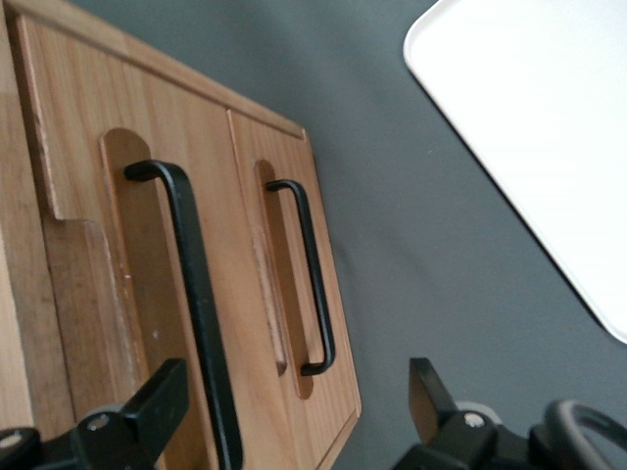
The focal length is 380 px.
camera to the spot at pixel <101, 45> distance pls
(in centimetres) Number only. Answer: 17.9
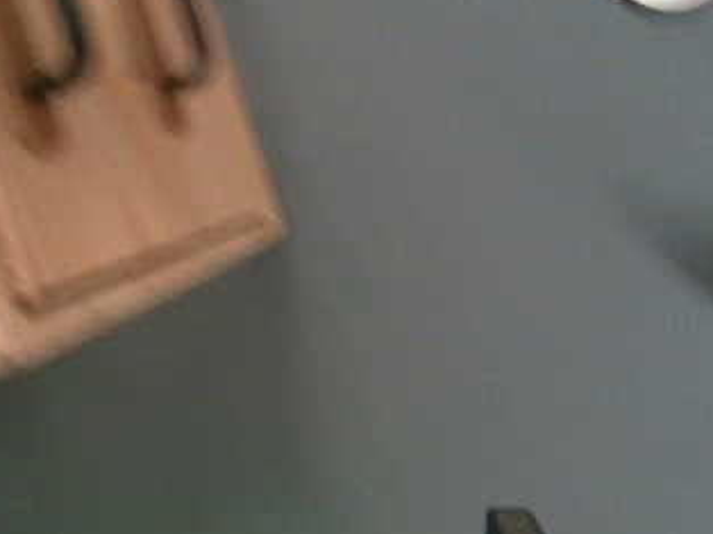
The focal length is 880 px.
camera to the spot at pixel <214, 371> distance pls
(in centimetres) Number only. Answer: 64.1
